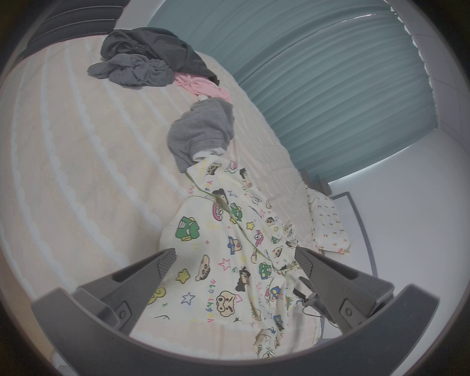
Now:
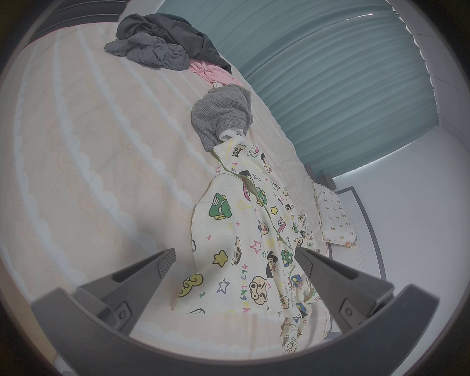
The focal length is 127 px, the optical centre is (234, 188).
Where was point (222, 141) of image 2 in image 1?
[196, 162]
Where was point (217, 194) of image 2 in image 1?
[183, 217]
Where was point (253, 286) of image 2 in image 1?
[220, 300]
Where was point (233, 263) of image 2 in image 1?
[197, 279]
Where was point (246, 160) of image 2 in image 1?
[223, 177]
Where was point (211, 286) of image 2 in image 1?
[174, 298]
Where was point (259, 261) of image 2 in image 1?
[227, 277]
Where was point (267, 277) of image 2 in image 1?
[238, 291]
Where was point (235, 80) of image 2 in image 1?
[221, 91]
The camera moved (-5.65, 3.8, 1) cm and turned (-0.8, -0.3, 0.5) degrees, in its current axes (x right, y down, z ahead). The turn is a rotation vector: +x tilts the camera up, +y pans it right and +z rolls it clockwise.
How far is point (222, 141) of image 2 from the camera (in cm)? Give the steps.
Match in image 1: (196, 162)
Lens distortion: small
With the camera's turn undone = (196, 162) rotated by (0.8, 0.3, -0.5) degrees = (196, 161)
Parallax in x = 196 - 222 = -26 px
Pixels from centre = 196 - 234 = -38 px
Depth = (focal length · move right - pixels from centre · move ahead) / parallax = (127 · (-5.65) - (-38) · 1) / (-26) = (-717.55 - (-38)) / (-26) = -679.55 / (-26) = 26.1 cm
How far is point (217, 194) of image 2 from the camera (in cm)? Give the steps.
Match in image 1: (183, 217)
Lens distortion: small
With the camera's turn undone = (183, 217) rotated by (0.8, 0.3, -0.5) degrees = (184, 216)
Parallax in x = 184 - 217 = -33 px
Pixels from centre = 184 - 234 = -50 px
Depth = (focal length · move right - pixels from centre · move ahead) / parallax = (127 · (-5.65) - (-50) · 1) / (-33) = (-717.55 - (-50)) / (-33) = -667.55 / (-33) = 20.2 cm
